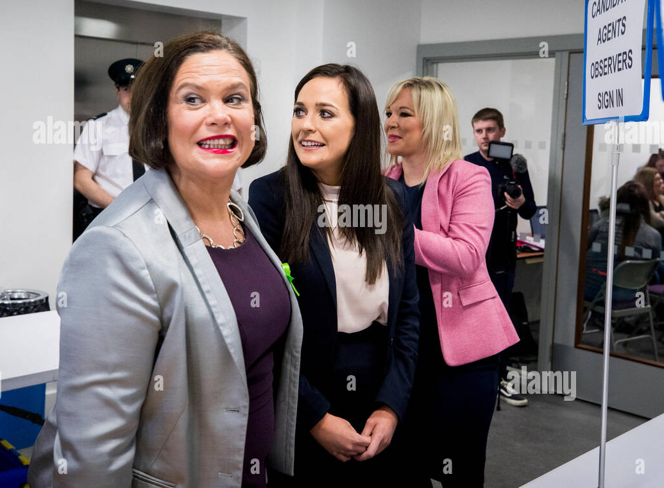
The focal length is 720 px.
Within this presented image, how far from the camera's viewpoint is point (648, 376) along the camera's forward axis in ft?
13.7

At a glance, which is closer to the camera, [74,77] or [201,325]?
[201,325]

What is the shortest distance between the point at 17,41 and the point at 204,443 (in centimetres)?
311

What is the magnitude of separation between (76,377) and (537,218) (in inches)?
166

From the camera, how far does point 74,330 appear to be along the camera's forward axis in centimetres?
109

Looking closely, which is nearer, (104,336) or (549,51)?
(104,336)

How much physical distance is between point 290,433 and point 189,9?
3487mm

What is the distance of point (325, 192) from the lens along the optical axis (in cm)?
181

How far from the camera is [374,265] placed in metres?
1.77

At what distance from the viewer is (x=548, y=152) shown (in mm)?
4652

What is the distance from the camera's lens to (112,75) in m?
4.25

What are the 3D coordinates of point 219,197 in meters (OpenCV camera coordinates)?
(-0.21, -0.09, 1.36)

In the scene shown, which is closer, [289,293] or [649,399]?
[289,293]

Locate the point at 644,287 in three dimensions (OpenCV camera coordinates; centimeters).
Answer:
(188, 26, 426)

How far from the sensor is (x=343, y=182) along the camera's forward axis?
1.80 m

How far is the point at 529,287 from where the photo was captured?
5.31 metres

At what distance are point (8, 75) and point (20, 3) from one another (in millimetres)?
371

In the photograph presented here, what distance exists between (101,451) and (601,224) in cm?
387

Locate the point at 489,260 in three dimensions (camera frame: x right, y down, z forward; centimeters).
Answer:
(93, 10, 423)

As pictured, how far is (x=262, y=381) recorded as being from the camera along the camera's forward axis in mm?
1347

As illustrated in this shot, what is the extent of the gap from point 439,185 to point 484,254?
258mm

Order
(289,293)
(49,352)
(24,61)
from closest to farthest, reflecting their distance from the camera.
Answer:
(289,293) < (49,352) < (24,61)

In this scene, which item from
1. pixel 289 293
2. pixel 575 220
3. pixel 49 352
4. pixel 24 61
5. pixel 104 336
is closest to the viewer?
pixel 104 336
